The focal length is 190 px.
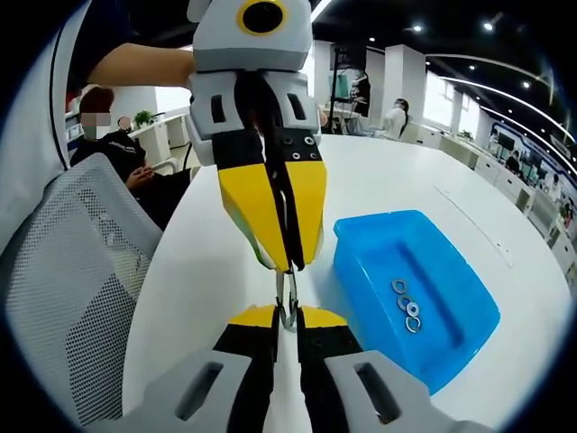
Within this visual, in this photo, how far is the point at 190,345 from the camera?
0.120m

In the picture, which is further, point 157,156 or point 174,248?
point 157,156

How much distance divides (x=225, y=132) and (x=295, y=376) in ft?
0.549

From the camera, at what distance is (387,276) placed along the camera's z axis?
0.597ft

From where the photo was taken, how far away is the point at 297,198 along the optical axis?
0.084 m

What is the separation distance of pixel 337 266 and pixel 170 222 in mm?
247

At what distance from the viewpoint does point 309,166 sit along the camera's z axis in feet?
0.290

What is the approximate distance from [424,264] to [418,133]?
13.689ft

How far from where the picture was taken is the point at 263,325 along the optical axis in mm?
81

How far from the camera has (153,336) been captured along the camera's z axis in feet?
0.386

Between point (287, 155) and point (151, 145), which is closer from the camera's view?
point (287, 155)

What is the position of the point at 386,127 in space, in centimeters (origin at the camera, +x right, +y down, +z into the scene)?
(110.5, -107.0, 180.8)

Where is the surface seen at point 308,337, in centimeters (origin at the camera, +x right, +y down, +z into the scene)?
(0.8, 5.2, 7.3)

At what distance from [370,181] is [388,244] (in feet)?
0.654

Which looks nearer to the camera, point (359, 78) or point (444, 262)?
point (444, 262)

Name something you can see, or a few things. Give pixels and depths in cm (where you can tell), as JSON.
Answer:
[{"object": "container floor", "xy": [407, 308], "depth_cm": 14.4}, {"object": "mesh chair", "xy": [82, 271]}]

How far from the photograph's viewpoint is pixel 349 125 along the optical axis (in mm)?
2088

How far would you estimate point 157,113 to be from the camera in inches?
121.39
